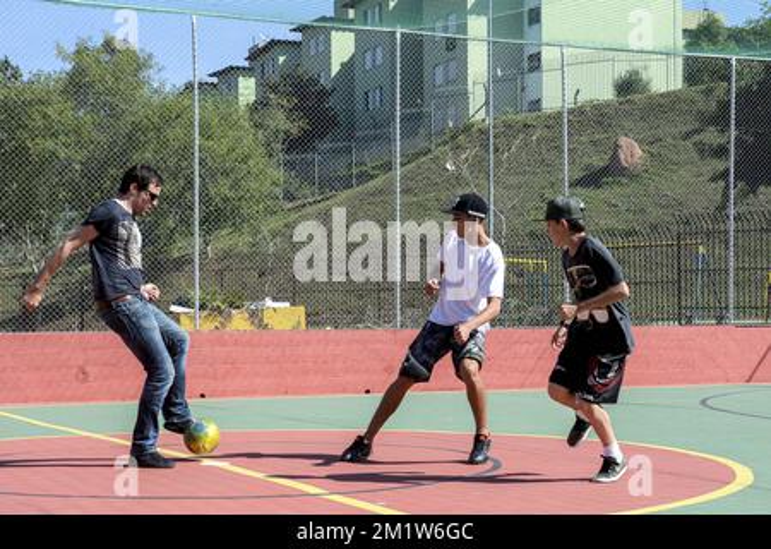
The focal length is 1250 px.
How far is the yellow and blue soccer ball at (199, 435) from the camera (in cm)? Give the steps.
Opposite edges: (183, 436), (220, 436)
True span ≈ 26.9 cm
Span in pixels = 220 - 183 = 37 px
Distance = focal length × true span / span in pixels = 1250 × 26.9 / 37 = 908.8 cm
